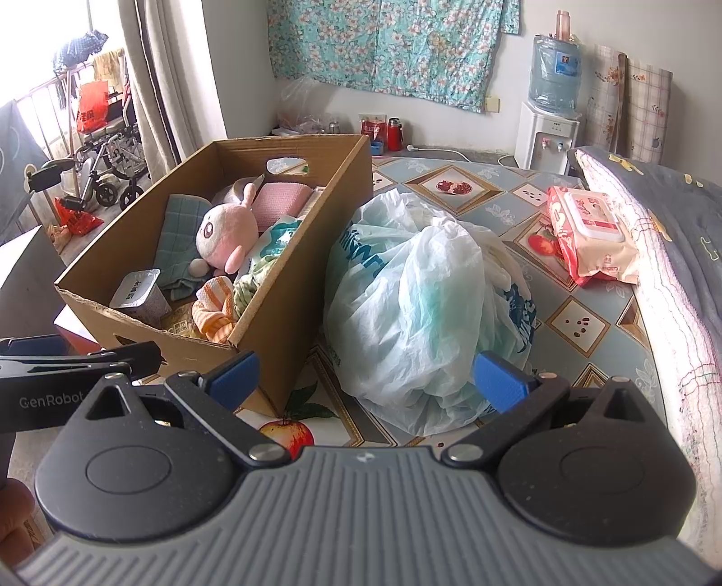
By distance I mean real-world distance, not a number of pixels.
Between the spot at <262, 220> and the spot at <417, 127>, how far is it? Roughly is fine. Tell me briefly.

It's about 1.6 metres.

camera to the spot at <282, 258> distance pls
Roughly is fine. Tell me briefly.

I'd say 0.3 metres.

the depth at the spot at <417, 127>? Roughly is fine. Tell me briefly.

That's 1.8 metres.

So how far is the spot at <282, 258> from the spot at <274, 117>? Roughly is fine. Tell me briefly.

About 1.8 metres, straight-line.

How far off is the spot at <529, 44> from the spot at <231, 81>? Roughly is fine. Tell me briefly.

~1.5 metres

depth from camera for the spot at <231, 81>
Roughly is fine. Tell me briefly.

Maybe 1.4 metres.

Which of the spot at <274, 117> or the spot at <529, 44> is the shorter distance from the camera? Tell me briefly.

The spot at <529, 44> is closer.

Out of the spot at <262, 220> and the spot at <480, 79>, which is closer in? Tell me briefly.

The spot at <262, 220> is nearer.

